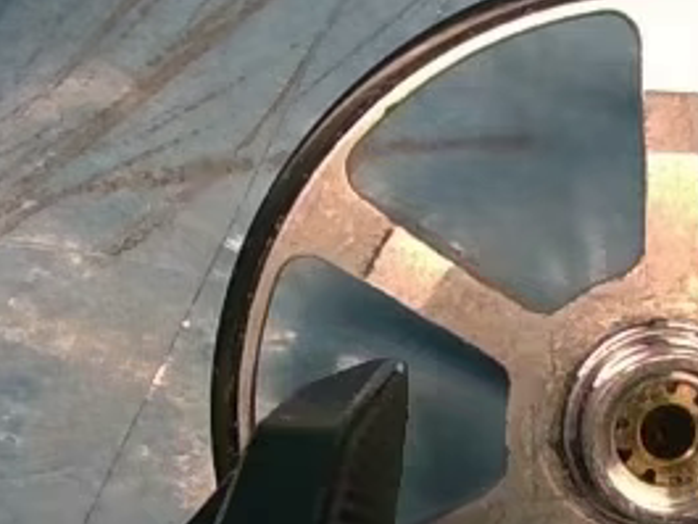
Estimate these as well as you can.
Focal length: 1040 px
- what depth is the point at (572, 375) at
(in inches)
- 4.1 in.
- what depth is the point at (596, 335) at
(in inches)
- 4.1 in.
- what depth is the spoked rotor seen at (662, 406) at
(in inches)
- 4.0 in.
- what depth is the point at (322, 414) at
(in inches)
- 3.4 in.
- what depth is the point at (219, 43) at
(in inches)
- 5.5 in.
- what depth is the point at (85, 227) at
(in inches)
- 5.3 in.
